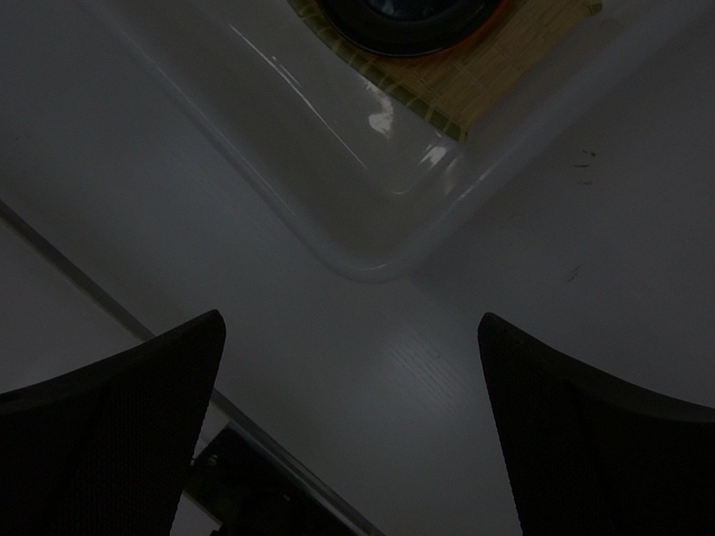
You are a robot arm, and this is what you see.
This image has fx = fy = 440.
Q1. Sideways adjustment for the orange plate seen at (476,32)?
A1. For the fingers to line up with the orange plate seen at (476,32), the hand should shift 78 mm right.

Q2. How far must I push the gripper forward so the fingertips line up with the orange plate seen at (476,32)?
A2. Measured along the approach axis, the fingertips are short of the orange plate seen at (476,32) by 231 mm.

